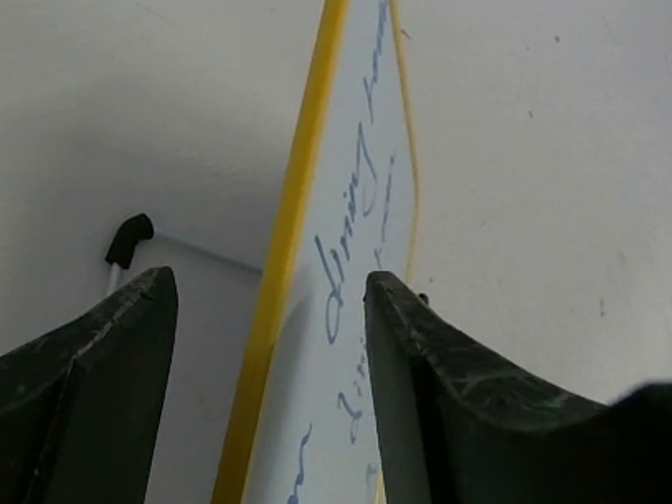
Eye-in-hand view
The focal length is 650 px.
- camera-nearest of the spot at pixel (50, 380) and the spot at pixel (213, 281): the spot at pixel (50, 380)
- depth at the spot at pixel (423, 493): 8 centimeters
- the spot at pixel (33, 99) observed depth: 26 centimeters
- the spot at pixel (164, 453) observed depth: 27 centimeters
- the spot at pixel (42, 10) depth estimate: 27 centimeters
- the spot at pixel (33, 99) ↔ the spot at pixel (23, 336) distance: 10 centimeters
